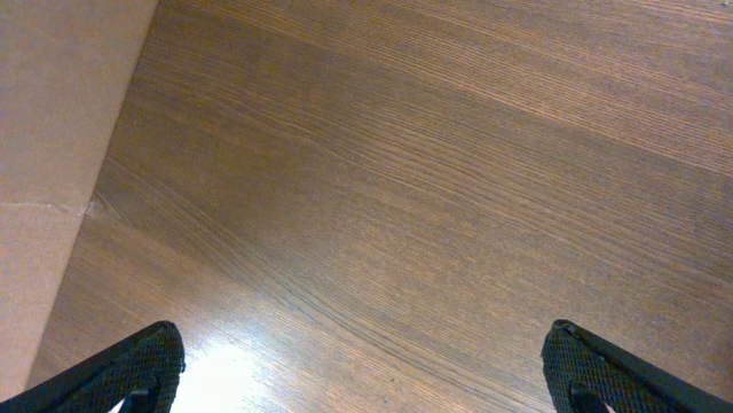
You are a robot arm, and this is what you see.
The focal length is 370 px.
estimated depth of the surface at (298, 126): 40.9 centimetres.
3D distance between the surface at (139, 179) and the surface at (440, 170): 36.9 centimetres.
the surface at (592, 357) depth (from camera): 7.6 centimetres.
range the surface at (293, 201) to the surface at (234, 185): 7.8 centimetres.
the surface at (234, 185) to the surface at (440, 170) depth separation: 5.9 centimetres.
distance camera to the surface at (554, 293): 33.8 centimetres.
